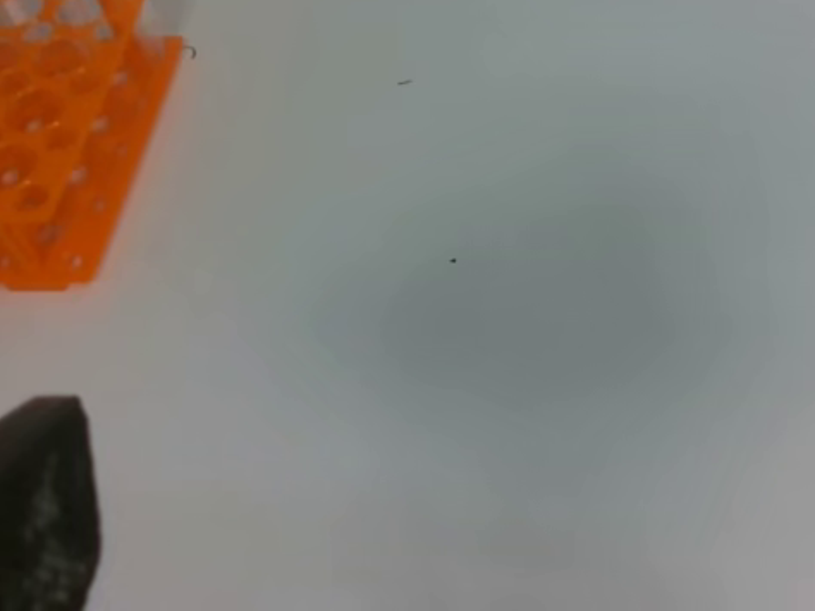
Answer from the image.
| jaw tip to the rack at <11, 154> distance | 41.1 cm |
